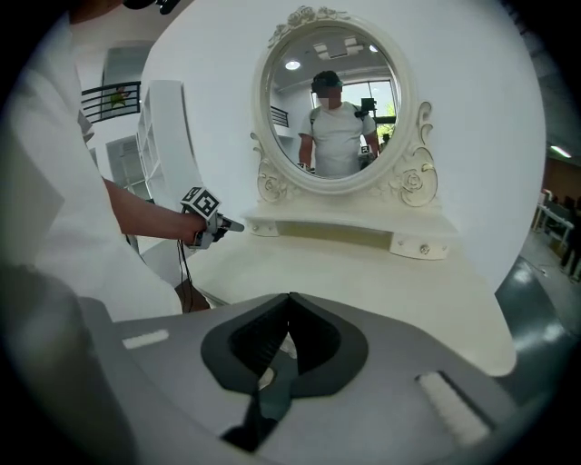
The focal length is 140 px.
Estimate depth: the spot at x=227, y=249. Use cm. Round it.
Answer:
54 centimeters
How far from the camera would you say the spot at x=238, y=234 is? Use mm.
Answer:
635 millimeters
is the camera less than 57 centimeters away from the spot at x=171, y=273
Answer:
no
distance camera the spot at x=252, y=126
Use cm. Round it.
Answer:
48 centimeters
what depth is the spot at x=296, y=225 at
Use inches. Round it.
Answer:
24 inches
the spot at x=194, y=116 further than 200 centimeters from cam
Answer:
no
